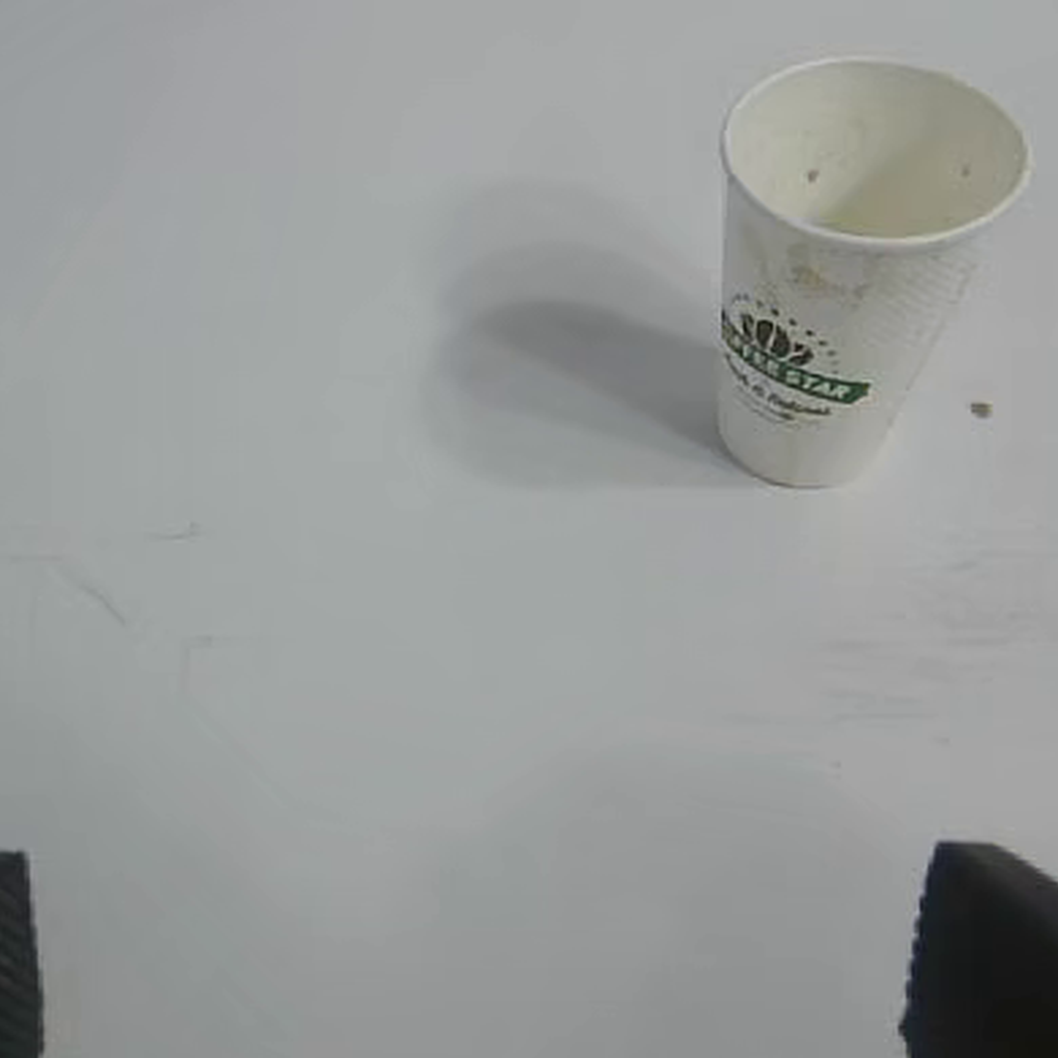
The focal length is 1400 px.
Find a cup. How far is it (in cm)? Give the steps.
Pixel: (872, 169)
Endpoints: (721, 429), (921, 71)
Span in the image = √((921 − 721)² + (429 − 71)²) = 410 px
True span ≈ 12.7 cm
Depth = focal length × true span / span in the image = 1400 × 12.7 / 410 = 43.4 cm
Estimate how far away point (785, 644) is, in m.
0.448
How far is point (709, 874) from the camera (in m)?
0.403
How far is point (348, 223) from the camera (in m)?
0.570
